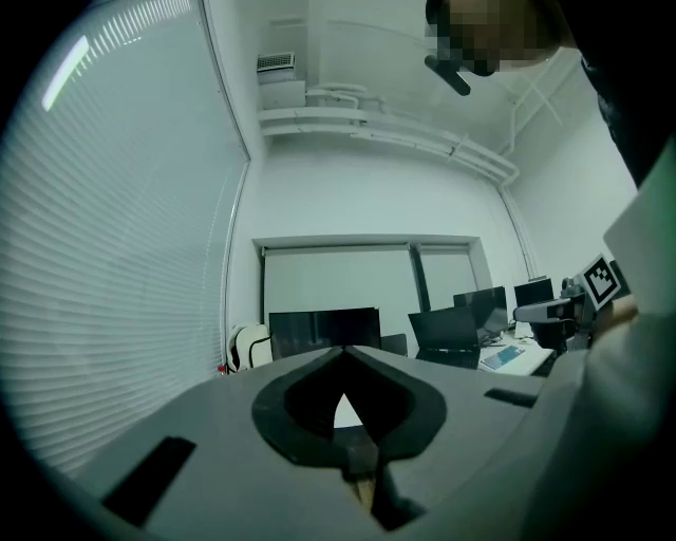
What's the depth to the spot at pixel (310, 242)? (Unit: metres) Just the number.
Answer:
1.286
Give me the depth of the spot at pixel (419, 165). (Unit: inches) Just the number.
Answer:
62.6
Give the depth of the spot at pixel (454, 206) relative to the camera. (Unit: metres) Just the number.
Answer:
1.460
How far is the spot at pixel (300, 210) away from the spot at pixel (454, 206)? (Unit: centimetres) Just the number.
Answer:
161.1
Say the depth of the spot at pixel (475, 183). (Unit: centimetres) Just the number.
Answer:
167.8
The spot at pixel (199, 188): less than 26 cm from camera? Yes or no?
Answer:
No.
